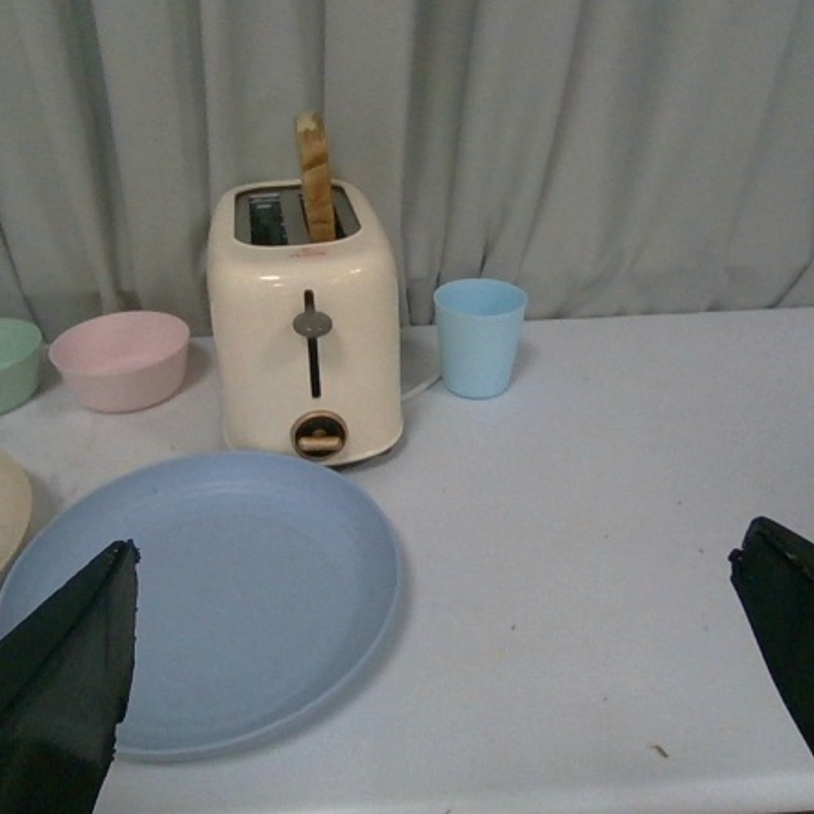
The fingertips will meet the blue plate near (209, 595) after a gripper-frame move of 0.090 m left, 0.257 m down and 0.235 m forward.
